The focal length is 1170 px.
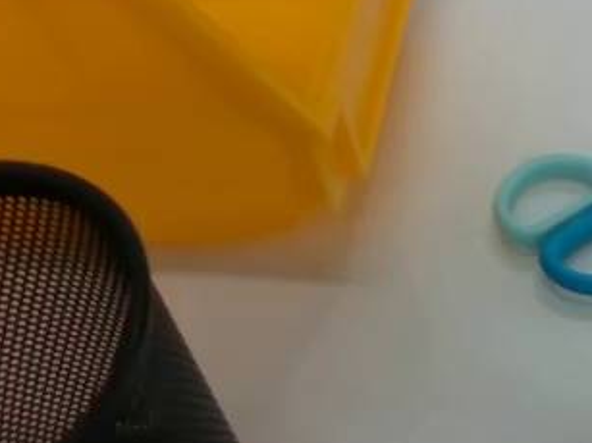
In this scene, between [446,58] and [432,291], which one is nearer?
[432,291]

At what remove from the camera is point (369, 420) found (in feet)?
0.973

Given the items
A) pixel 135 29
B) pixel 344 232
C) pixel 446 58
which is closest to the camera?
pixel 135 29

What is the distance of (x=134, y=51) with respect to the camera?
277mm

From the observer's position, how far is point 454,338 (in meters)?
0.308

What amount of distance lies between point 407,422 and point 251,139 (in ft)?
0.266

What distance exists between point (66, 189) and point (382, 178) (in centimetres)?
14.7

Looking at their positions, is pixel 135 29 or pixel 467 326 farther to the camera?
pixel 467 326

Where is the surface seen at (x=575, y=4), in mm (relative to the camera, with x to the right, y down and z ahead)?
(92, -72, 386)

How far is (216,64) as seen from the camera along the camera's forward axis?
0.893ft

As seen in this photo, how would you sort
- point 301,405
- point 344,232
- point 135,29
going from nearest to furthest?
point 135,29 → point 301,405 → point 344,232

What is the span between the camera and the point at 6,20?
0.280 m

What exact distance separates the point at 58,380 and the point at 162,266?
0.104 m

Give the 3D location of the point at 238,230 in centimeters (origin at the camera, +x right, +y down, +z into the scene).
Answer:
(-1.6, 0.2, 33.3)

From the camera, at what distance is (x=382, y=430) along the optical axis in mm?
294

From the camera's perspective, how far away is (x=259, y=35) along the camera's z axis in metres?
0.407

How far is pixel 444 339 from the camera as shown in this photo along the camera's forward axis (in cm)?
30.8

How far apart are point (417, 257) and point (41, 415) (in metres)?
0.121

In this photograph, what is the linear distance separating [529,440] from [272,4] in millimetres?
193

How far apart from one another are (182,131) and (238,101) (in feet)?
0.077

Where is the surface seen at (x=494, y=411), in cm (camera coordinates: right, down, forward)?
(5.0, 4.8, 28.9)

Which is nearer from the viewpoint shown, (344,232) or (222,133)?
(222,133)

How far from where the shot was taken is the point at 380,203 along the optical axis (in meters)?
0.347
